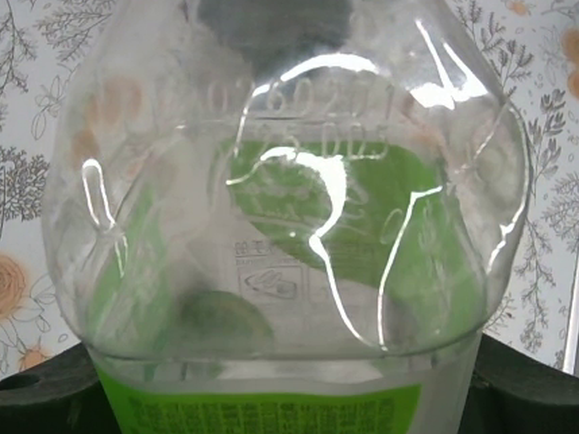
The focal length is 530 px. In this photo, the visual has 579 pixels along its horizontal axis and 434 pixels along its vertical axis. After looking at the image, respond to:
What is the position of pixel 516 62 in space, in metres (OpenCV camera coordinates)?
(0.195, -0.133, 0.451)

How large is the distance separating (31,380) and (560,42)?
0.514m

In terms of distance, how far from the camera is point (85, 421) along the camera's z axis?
0.064 metres

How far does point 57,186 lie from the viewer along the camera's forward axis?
338mm

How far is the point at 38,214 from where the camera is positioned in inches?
13.29

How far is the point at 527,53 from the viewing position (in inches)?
17.99

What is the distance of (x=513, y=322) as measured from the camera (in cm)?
37.8

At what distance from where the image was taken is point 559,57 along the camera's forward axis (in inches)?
18.20

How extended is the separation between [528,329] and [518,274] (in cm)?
4.1

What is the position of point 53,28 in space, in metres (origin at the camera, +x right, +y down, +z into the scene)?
(-0.169, -0.135, 0.378)

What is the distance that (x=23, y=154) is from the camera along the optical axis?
347 millimetres

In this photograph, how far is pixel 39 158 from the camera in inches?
13.71

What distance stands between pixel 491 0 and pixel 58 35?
14.29 inches

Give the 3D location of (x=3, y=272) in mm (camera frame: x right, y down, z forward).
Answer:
(-175, 34, 323)

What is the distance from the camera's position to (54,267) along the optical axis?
324mm
